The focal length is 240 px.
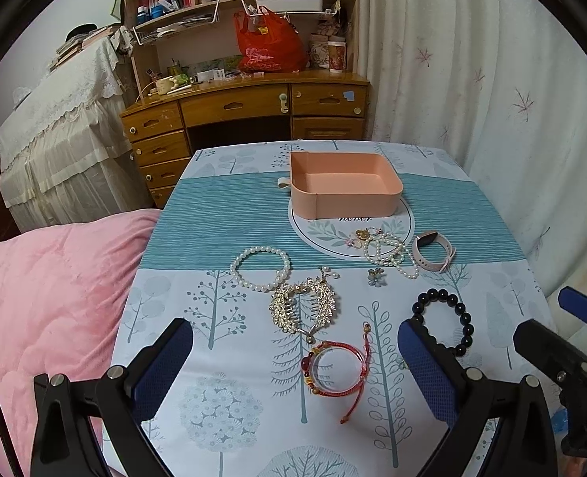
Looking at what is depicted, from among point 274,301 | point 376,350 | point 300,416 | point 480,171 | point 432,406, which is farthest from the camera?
point 480,171

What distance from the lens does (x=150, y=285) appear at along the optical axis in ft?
0.96

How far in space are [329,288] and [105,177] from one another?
4.277 ft

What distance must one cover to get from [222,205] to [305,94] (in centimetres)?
77.8

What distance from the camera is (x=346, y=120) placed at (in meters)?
1.00

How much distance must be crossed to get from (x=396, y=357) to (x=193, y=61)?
5.557 ft

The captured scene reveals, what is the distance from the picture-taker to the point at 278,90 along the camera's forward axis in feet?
2.94

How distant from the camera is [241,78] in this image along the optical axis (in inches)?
36.42

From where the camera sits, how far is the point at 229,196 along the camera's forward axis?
1.360 ft

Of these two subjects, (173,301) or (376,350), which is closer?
(376,350)

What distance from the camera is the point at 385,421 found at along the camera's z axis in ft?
0.57

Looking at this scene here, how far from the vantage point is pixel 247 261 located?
1.043 ft

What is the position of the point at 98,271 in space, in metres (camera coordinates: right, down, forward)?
(-0.489, 0.075, 0.462)

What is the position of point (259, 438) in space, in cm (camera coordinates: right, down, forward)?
(-3.3, 18.8, 17.1)

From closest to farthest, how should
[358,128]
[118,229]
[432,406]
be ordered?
[432,406] → [118,229] → [358,128]

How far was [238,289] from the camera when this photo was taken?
0.29 metres

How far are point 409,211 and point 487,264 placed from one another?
6.40 inches

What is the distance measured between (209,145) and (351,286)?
1189 mm

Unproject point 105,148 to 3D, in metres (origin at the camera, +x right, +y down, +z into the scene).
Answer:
(-0.951, -0.475, 0.907)

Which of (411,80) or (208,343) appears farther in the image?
(411,80)

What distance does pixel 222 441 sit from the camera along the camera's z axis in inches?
6.59

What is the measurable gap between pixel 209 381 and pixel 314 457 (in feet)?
0.43
